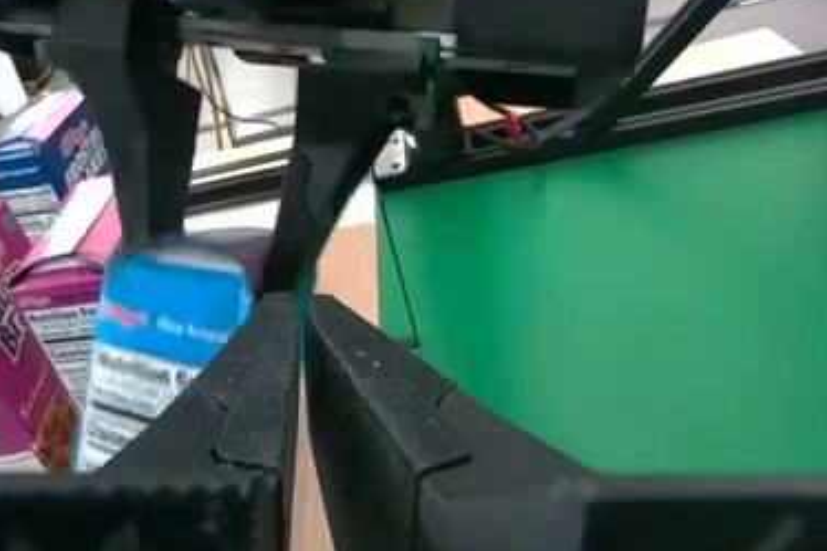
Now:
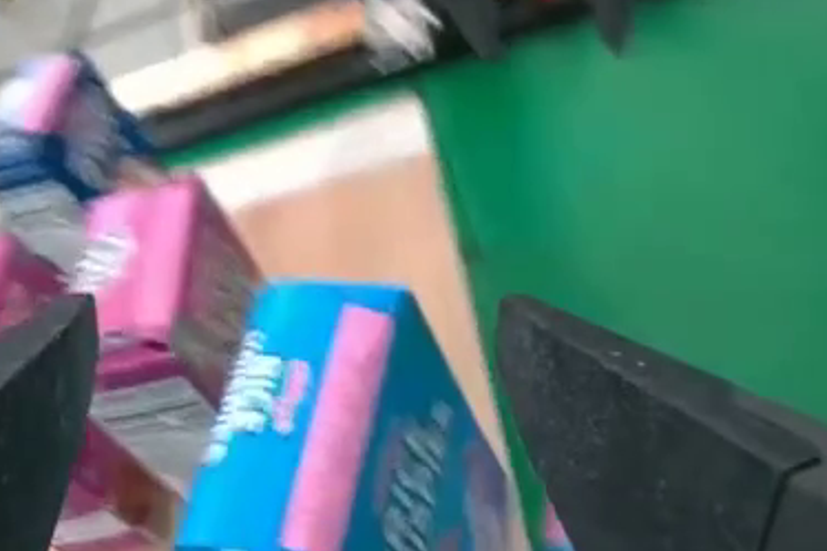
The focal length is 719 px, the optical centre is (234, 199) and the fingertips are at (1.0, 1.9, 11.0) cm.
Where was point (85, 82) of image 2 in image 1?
[88, 115]
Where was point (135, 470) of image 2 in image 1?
[65, 401]
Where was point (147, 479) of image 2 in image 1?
[71, 410]
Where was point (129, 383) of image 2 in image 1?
[72, 301]
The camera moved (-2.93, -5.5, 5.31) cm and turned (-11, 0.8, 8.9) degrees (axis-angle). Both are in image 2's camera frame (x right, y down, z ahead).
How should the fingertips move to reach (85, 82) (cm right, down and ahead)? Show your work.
In image 1: (88, 115)
Lens distortion: small
With the camera's turn undone = (88, 115) rotated by (11, -0.8, -8.9) degrees = (49, -4)
Parallax in y = -4 - 82 = -86 px
Pixels from centre = -4 - 199 = -203 px
Depth = (focal length × move down - pixels from centre × move ahead) / parallax = (719 × (-5.5) - (-203) × 5.31) / (-86) = (-3954.5 - (-1077.93)) / (-86) = -2876.57 / (-86) = 33.4 cm
Right of the camera = (x - centre x) × depth / focal length = (85 - 234) × 33.4 / 719 = -6.9 cm
Down from the camera = (y - centre y) × depth / focal length = (82 - 199) × 33.4 / 719 = -5.4 cm
From the fingertips = (right, down, depth) - fingertips = (-6.9, -5.4, 33.4) - (1.0, 1.9, 11.0) = (-7.9, -7.3, 22.4) cm
Between the fingers? no
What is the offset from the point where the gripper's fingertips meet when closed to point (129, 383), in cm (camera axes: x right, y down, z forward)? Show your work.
In image 1: (72, 301)
Lens distortion: small
With the camera's turn undone = (72, 301) rotated by (11, -0.8, -8.9) degrees = (70, 187)
Parallax in y = 187 - 383 = -196 px
Pixels from centre = 187 - 199 = -12 px
Depth = (focal length × move down - pixels from centre × move ahead) / parallax = (719 × (-5.5) - (-12) × 5.31) / (-196) = (-3954.5 - (-63.72)) / (-196) = -3890.78 / (-196) = 19.9 cm
Right of the camera = (x - centre x) × depth / focal length = (129 - 234) × 19.9 / 719 = -2.9 cm
Down from the camera = (y - centre y) × depth / focal length = (383 - 199) × 19.9 / 719 = 5.1 cm
From the fingertips = (right, down, depth) - fingertips = (-2.9, 5.1, 19.9) - (1.0, 1.9, 11.0) = (-3.9, 3.2, 8.9) cm
Between the fingers? no
